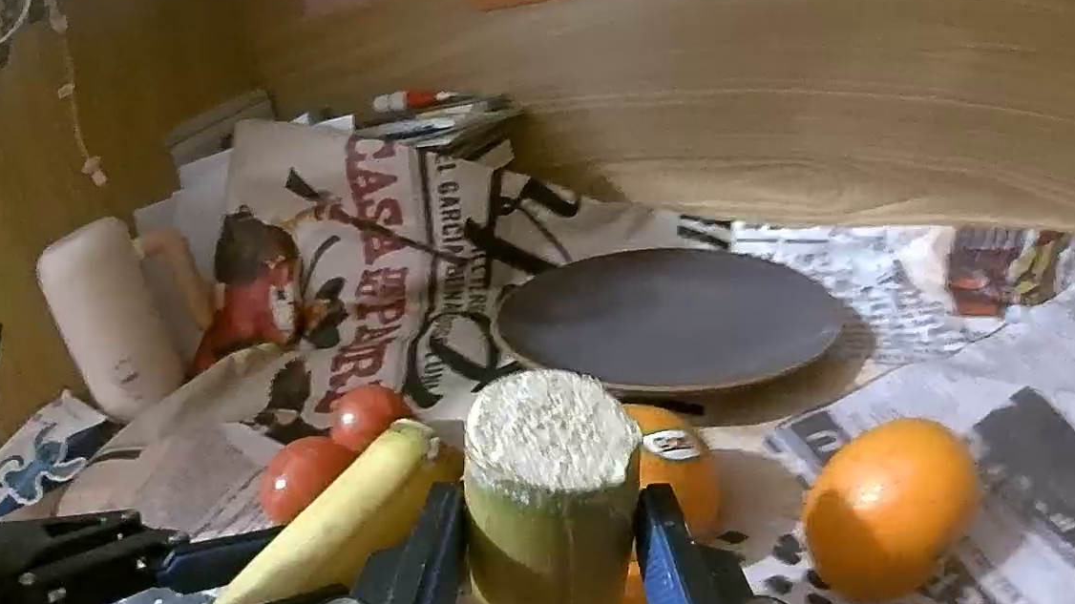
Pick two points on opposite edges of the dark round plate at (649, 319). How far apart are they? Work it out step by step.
Actual size ≈ 19.2 cm
Opposite edges: (496, 321), (843, 321)
Size in the image = 843 - 496 = 347 px
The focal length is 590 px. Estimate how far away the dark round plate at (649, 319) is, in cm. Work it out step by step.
Distance = focal length * actual size / size in the image = 590 * 19.2 / 347 = 32.6 cm
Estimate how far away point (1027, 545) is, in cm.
16.3
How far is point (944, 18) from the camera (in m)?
0.268
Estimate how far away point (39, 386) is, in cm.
33.5
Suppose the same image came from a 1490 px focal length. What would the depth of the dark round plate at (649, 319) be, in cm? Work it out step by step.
Distance = focal length * actual size / size in the image = 1490 * 19.2 / 347 = 82.4 cm
